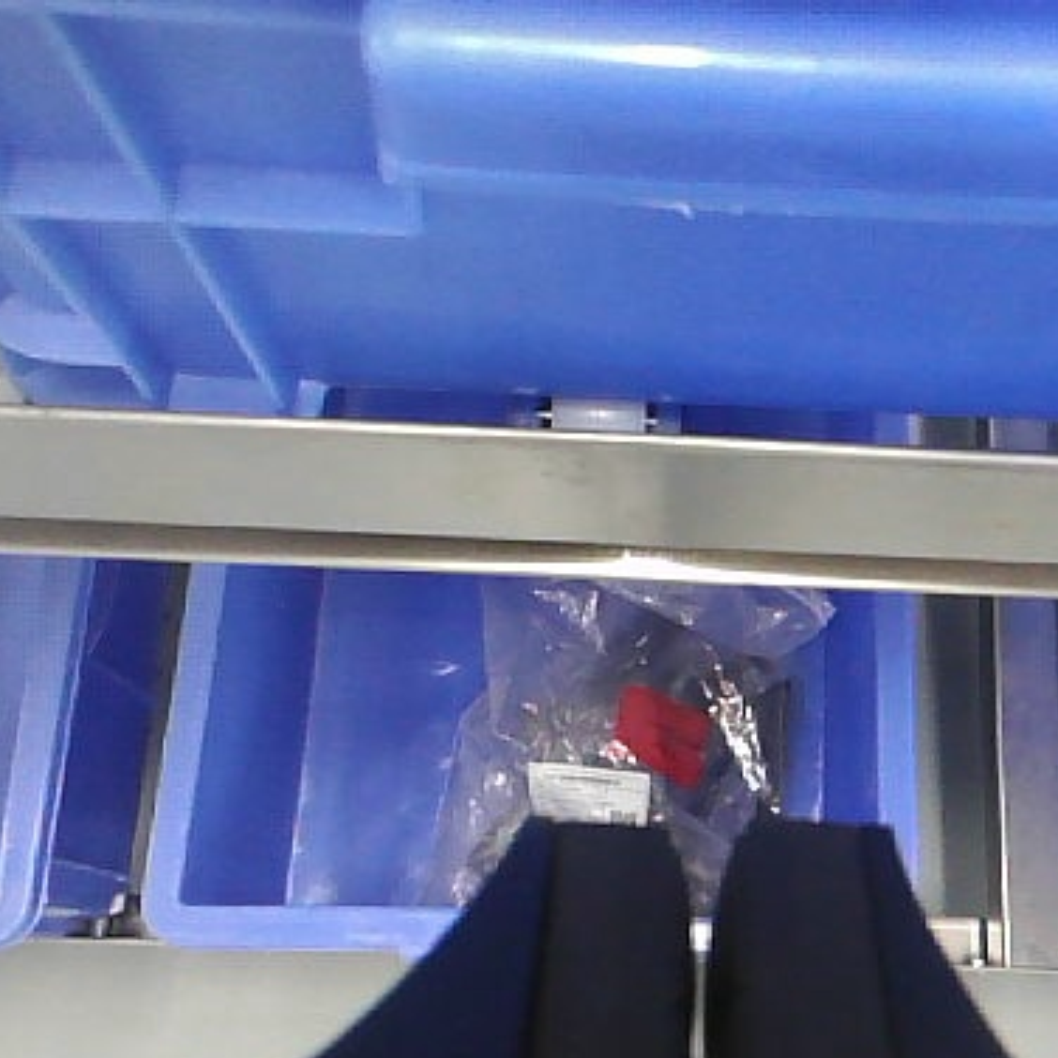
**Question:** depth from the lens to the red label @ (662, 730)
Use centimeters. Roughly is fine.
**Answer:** 78 centimeters

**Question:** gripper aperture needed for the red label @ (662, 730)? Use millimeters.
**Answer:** 55 millimeters

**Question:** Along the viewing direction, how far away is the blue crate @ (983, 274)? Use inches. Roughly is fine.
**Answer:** 10 inches

